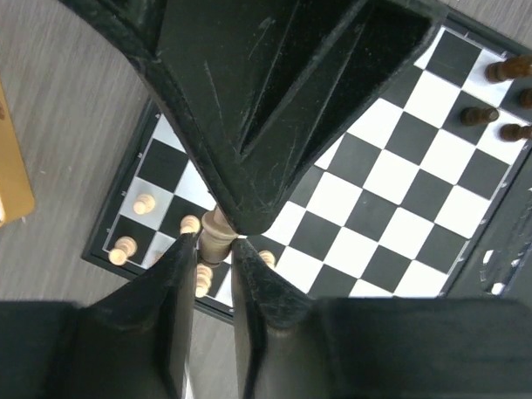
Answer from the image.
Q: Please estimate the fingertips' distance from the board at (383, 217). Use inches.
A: Close to 8.9 in.
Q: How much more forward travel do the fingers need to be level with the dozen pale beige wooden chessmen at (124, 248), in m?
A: Looks like 0.081 m.
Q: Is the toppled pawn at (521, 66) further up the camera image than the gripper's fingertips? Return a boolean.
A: True.
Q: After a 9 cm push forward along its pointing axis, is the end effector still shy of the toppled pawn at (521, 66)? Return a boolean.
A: true
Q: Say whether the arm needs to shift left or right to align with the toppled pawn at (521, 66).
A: The toppled pawn at (521, 66)? right.
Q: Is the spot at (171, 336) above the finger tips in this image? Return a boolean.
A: False.
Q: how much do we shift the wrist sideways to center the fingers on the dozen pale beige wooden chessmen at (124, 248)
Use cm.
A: Should be 7.2 cm to the left.
